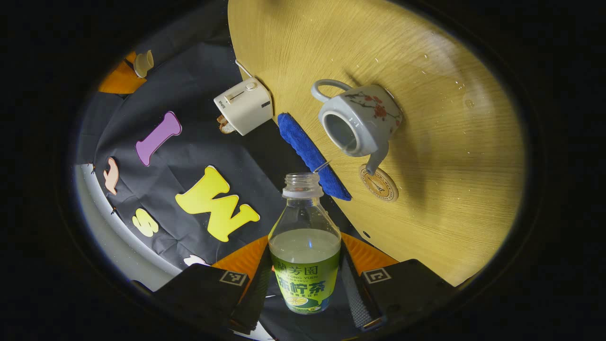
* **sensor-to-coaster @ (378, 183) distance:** 0.241m.
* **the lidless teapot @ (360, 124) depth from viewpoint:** 0.092m.
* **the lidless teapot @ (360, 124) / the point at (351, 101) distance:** 0.019m.
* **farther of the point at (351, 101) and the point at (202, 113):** The point at (202, 113).
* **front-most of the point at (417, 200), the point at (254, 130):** The point at (417, 200).
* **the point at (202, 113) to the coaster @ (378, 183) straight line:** 0.651m.
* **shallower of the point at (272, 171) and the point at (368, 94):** The point at (368, 94).
